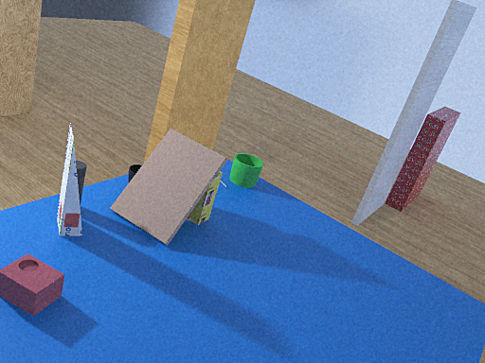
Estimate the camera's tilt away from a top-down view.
about 65 deg
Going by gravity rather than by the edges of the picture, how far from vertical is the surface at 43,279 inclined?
about 90 deg
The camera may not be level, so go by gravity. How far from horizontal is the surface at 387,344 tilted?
about 0 deg
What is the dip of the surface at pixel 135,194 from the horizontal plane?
about 46 deg
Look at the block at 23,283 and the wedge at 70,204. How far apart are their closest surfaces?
about 110 mm
